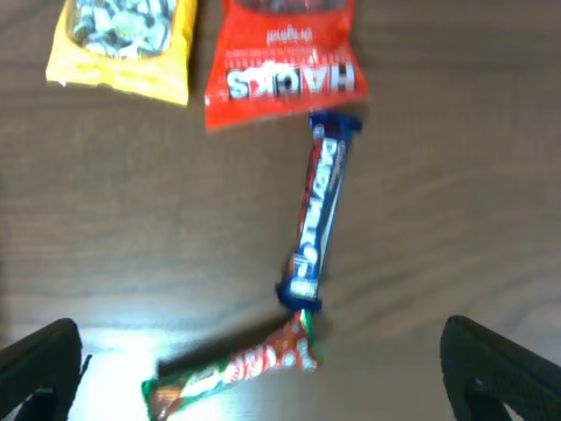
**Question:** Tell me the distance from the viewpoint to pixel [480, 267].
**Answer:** 0.293 m

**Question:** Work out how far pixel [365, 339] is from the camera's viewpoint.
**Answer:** 0.295 m

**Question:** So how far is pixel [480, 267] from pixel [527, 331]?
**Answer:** 0.060 m

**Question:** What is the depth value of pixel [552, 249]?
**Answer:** 0.293 m

